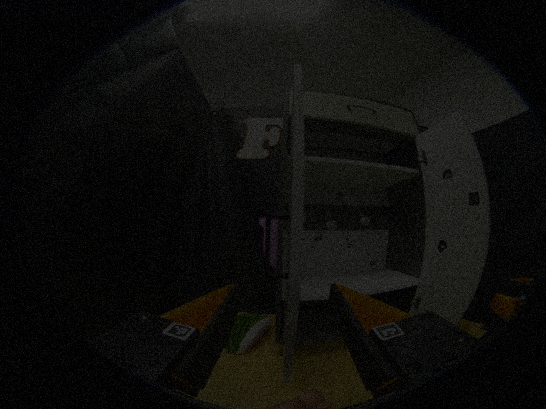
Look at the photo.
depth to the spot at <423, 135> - 390 millimetres
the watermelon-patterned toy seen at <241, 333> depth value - 475 millimetres
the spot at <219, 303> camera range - 111 millimetres
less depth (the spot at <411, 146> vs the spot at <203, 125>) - The spot at <411, 146>
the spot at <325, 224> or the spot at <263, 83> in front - The spot at <325, 224>
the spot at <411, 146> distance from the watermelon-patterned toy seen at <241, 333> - 950 millimetres
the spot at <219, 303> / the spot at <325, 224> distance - 602 millimetres
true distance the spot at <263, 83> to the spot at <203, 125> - 868 millimetres
